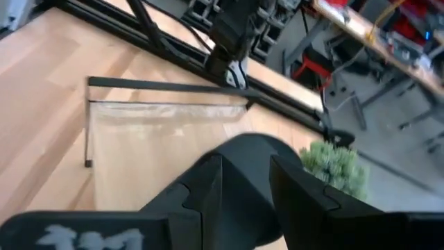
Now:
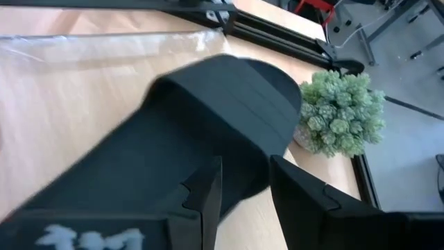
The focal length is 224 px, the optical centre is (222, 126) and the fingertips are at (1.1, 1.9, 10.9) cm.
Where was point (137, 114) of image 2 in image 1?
[188, 172]
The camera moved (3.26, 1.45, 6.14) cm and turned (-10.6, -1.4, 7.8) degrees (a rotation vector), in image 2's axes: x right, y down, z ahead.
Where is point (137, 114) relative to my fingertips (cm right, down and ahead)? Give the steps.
Match in image 1: (188, 172)
Lens distortion: small
Without the rotation = (188, 172) rotated by (10.6, 1.4, -7.8) degrees = (198, 134)
Parallax in x = 198 - 137 = 61 px
Pixels from centre = 198 - 222 = -24 px
Depth = (focal length * move right - pixels from centre * move ahead) / parallax = (224 * 3.26 - (-24) * 6.14) / 61 = (730.24 - (-147.36)) / 61 = 877.6 / 61 = 14.4 cm
Right of the camera = (x - centre x) * depth / focal length = (137 - 222) * 14.4 / 224 = -5.5 cm
Down from the camera = (y - centre y) * depth / focal length = (114 - 126) * 14.4 / 224 = -0.8 cm
Offset = (right, down, depth) - fingertips = (-5.5, -0.8, 14.4) - (1.1, 1.9, 10.9) = (-6.6, -2.7, 3.5) cm
Would closing now pinch that exact spot? no
